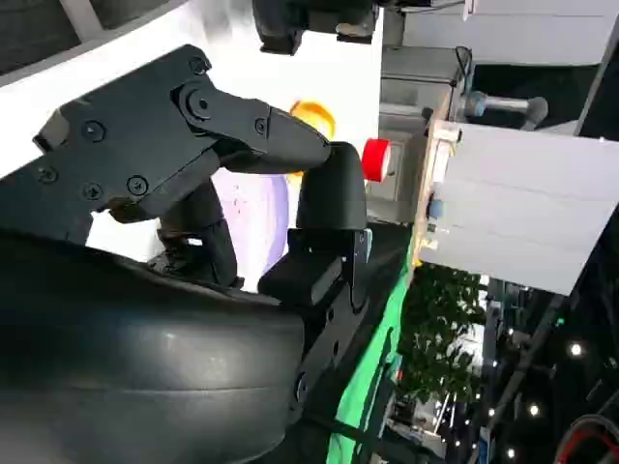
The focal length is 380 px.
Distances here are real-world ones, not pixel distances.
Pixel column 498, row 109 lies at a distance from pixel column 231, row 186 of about 2.14 m.
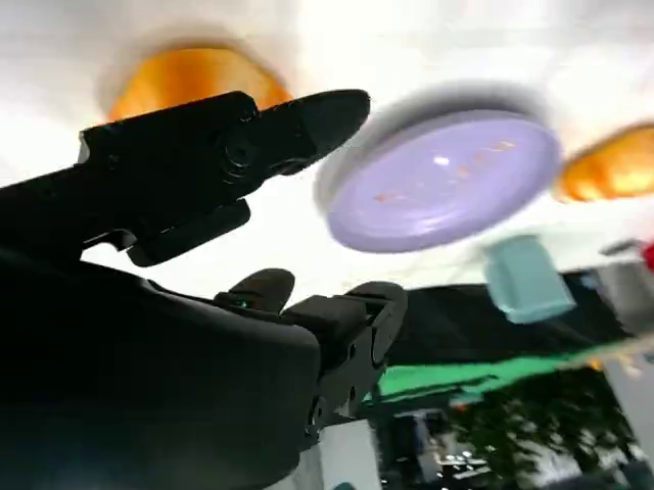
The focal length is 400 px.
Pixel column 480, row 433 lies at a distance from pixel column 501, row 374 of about 3.24 m.
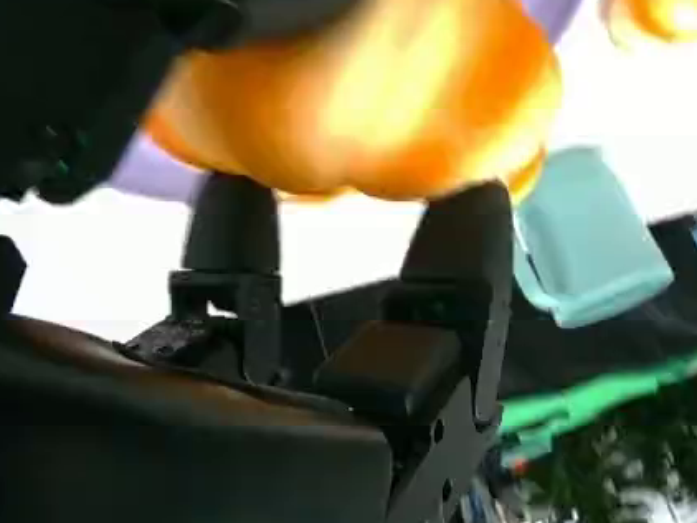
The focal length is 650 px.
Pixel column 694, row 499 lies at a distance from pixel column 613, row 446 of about 0.50 m.
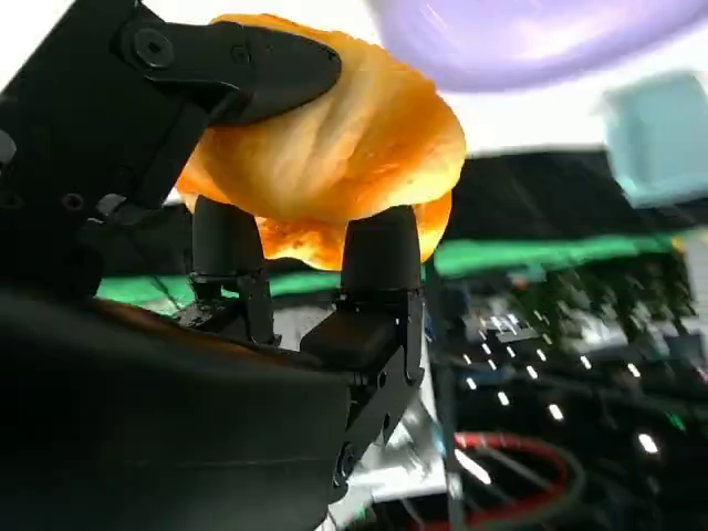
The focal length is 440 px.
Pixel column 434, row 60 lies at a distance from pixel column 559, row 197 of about 0.69 m.
